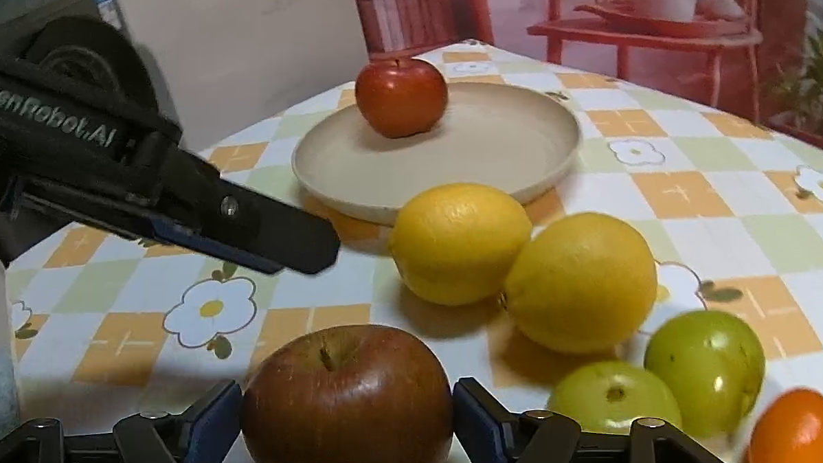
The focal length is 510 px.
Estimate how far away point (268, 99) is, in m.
1.228
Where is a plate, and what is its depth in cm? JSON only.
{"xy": [510, 139], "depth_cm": 34.5}
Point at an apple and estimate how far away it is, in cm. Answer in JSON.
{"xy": [345, 415], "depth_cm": 11.4}
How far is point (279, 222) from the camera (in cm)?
14.9
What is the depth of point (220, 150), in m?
0.459
